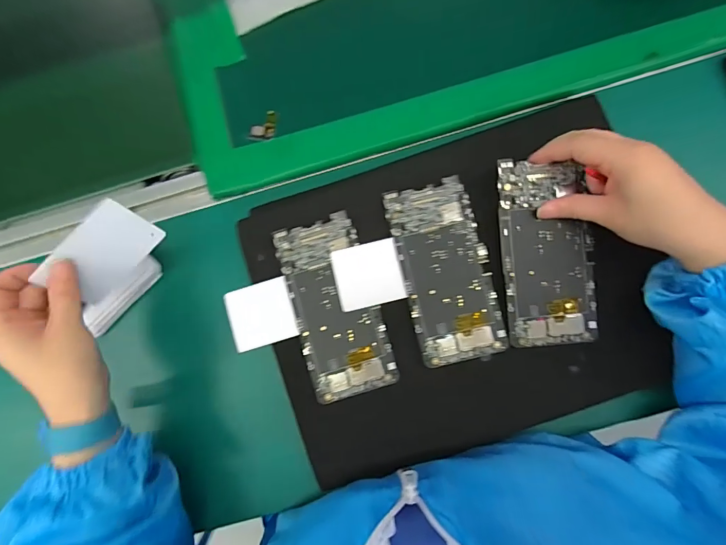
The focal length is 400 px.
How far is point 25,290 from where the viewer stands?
11.72 inches

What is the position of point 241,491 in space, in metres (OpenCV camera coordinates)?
(-0.117, 0.212, 0.385)

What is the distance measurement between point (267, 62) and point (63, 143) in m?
0.280

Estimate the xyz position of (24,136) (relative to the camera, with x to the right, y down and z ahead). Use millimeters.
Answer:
(-366, -147, 431)

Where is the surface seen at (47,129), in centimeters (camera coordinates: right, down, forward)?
(-36.5, -16.6, 46.1)

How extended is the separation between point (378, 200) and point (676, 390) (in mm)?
286

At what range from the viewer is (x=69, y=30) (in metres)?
0.528

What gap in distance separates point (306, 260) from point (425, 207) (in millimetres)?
116

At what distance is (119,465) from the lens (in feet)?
0.976

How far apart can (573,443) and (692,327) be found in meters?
0.115

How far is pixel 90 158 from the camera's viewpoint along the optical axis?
1.706 ft

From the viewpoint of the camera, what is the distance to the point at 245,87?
0.406 metres

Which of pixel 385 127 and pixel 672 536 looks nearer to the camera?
pixel 672 536

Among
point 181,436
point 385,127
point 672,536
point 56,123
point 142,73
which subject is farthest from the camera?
point 142,73

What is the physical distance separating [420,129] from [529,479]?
30.4 centimetres

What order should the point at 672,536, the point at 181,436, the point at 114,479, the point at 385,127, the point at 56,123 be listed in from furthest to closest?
the point at 56,123, the point at 181,436, the point at 385,127, the point at 114,479, the point at 672,536

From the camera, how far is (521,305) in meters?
0.335

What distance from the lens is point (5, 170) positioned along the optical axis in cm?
40.4

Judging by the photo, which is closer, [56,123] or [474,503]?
[474,503]

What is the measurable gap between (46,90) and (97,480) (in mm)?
455

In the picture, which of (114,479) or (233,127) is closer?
(114,479)

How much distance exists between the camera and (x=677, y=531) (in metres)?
0.223

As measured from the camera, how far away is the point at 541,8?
1.340 ft
